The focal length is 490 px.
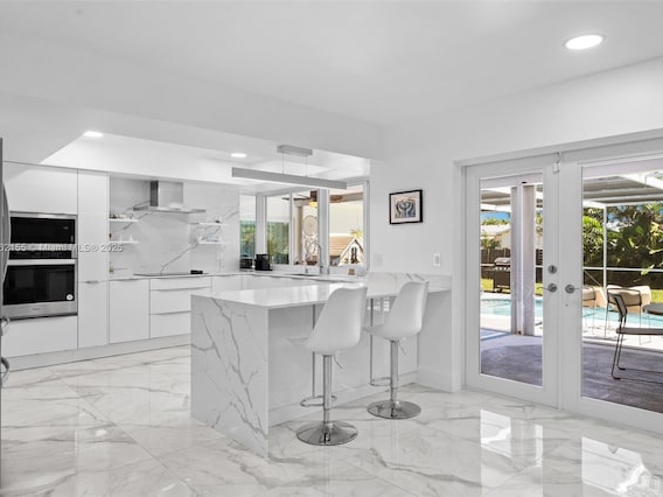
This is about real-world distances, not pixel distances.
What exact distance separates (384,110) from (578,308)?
84.6 inches

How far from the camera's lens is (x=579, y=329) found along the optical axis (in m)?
3.43

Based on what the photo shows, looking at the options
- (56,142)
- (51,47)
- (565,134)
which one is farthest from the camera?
(56,142)

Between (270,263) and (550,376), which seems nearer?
(550,376)

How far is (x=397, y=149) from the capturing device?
4460 millimetres

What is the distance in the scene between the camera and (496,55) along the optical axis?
2898 mm

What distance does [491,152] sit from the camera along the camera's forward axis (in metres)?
3.73

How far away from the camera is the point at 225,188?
22.5 ft

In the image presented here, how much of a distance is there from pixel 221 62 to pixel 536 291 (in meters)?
2.77

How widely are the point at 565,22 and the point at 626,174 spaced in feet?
4.10

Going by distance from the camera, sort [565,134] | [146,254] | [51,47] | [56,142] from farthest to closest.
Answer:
[146,254]
[56,142]
[565,134]
[51,47]

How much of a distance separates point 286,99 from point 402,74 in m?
0.96

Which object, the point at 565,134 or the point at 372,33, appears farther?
the point at 565,134

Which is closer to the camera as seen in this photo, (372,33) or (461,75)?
(372,33)

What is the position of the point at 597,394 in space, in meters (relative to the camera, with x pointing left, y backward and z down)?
(-1.86, -3.36, 1.03)

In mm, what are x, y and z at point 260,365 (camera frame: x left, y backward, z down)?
(410, -2856, 683)

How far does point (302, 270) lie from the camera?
6.73 m

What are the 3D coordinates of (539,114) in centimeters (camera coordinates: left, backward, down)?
(-149, -345, -96)

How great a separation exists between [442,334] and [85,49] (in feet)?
10.8

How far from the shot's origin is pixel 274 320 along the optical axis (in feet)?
10.9

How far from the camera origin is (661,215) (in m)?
3.05

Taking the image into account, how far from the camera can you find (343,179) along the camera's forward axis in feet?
20.2

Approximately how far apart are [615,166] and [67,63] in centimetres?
350
